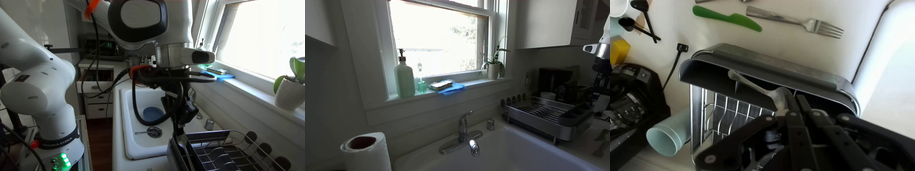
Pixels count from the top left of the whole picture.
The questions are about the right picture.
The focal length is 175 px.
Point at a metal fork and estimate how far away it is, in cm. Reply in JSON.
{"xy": [815, 26], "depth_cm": 35.6}
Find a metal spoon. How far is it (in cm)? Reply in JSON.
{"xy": [778, 94], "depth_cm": 19.1}
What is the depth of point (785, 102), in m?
0.165
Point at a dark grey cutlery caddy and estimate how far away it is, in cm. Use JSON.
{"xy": [812, 88], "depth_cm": 26.2}
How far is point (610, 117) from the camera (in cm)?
45.7
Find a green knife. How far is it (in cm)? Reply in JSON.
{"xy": [728, 19], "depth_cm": 40.1}
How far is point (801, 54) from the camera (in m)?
0.387
